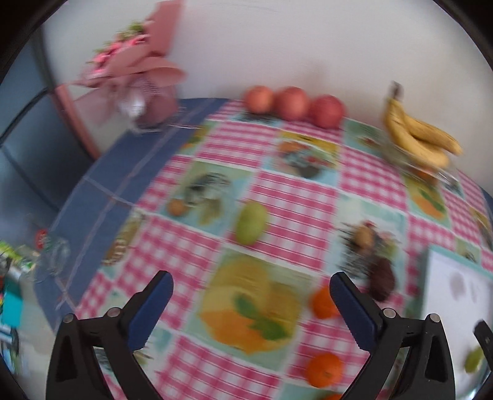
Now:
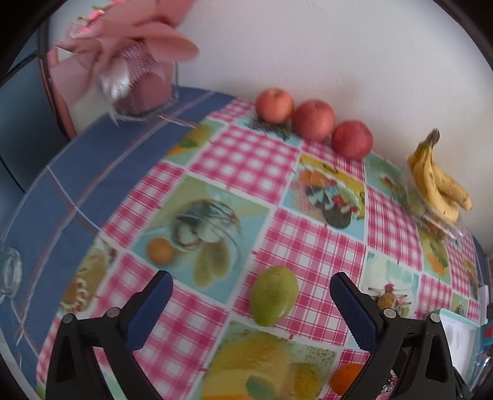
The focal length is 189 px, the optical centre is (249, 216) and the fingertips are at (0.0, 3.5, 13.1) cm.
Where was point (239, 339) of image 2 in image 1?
[230, 262]
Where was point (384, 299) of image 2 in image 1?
[361, 233]
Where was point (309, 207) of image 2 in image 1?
[286, 167]
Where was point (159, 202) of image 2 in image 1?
[175, 180]
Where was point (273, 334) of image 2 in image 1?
[256, 258]
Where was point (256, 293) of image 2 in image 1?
[239, 225]
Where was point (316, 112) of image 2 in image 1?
[290, 97]
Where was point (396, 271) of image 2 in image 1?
[375, 210]
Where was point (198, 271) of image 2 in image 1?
[202, 217]
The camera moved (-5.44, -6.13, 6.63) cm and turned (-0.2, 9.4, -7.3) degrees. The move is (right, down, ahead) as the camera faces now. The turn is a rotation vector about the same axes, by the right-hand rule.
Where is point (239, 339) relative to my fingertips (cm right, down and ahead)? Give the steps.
In image 1: (230, 262)
Lens distortion: too large to triangulate
Depth by eye ≈ 14.0 cm
Right of the camera ≈ -0.9 cm
Down from the camera ≈ 10.7 cm
From the fingertips = (right, down, depth) − fingertips = (-0.9, 10.7, 14.0) − (0.0, 3.5, 13.1) = (-0.9, 7.2, 0.9) cm
Between the fingers? no
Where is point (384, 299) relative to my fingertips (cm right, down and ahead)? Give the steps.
In image 1: (361, 233)
Lens distortion: too large to triangulate
Depth by eye ≈ 15.5 cm
Right of the camera ≈ 14.8 cm
Down from the camera ≈ 9.1 cm
From the fingertips = (right, down, depth) − fingertips = (14.8, 9.1, 15.5) − (0.0, 3.5, 13.1) = (14.8, 5.6, 2.4) cm
Between the fingers? no
